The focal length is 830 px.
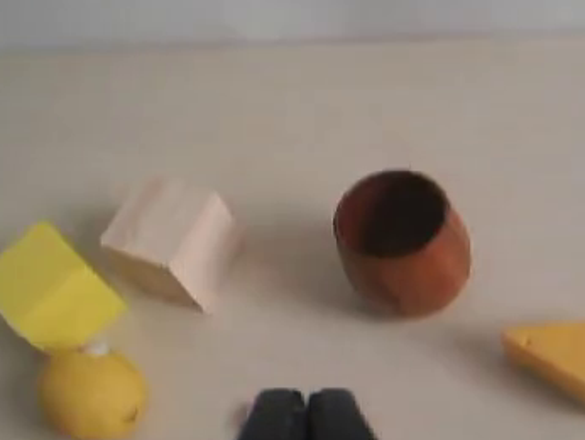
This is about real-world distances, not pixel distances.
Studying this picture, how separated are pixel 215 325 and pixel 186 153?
0.165 meters

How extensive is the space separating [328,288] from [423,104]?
0.532 ft

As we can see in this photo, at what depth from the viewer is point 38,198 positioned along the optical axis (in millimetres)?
685

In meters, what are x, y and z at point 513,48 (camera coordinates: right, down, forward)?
(0.161, -0.125, 0.610)

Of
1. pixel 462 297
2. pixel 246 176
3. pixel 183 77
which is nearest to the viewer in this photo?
pixel 462 297

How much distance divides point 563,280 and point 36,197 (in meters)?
0.421

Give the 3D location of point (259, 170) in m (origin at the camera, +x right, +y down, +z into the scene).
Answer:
(-0.025, -0.037, 0.624)

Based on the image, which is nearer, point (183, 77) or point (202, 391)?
point (202, 391)

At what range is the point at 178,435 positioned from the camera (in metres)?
0.517

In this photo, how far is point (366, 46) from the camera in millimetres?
660

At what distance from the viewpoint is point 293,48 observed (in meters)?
0.688

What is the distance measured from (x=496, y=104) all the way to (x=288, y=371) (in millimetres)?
238

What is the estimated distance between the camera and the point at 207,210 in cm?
53.7

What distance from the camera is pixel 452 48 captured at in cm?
63.0

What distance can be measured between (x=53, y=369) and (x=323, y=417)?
440 millimetres

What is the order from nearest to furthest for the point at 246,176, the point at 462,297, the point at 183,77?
the point at 462,297, the point at 246,176, the point at 183,77

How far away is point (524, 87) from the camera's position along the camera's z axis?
1.923ft

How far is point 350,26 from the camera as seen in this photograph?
0.646m

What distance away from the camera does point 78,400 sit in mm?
494

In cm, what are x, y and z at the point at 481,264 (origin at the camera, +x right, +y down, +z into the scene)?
(11.7, 2.8, 51.7)

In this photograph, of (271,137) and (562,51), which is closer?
(562,51)

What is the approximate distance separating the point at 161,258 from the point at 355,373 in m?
0.141
